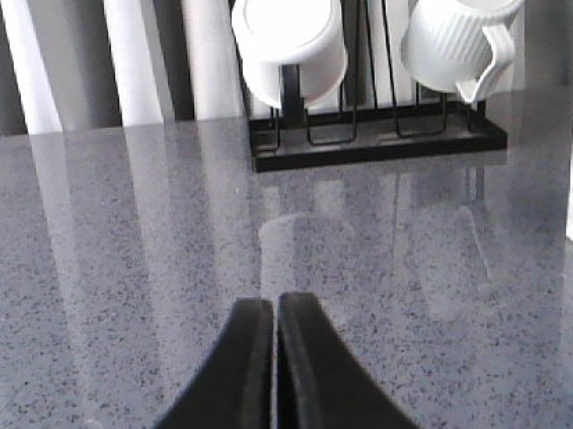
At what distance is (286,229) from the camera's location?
47.6 cm

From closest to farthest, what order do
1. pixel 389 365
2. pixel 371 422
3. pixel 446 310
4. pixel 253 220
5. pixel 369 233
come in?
pixel 371 422, pixel 389 365, pixel 446 310, pixel 369 233, pixel 253 220

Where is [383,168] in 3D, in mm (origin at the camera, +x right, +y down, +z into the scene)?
(82, -39, 574)

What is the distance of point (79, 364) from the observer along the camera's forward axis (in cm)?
34.9

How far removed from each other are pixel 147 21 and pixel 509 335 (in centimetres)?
53.7

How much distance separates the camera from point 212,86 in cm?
76.3

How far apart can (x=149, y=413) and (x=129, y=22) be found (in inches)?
20.48

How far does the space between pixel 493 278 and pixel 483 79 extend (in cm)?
20.5

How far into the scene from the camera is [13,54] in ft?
2.428

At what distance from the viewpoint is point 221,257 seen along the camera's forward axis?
44.4 centimetres

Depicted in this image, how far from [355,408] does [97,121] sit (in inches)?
29.80

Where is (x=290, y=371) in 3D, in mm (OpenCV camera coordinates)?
(1, 21, 92)

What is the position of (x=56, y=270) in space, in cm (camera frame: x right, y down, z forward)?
(-15.0, 3.6, 45.0)

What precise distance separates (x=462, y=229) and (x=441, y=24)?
0.171 meters

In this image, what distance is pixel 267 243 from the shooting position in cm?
45.8

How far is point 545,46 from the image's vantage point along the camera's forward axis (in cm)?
77.7

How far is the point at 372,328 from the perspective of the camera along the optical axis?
0.356 metres

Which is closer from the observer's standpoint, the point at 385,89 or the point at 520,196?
the point at 520,196

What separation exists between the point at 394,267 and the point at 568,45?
0.513m

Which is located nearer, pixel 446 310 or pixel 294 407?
pixel 294 407

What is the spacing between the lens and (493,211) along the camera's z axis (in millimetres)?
476

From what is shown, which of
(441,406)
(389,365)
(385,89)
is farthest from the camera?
(385,89)

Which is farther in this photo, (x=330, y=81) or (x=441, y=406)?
(x=330, y=81)
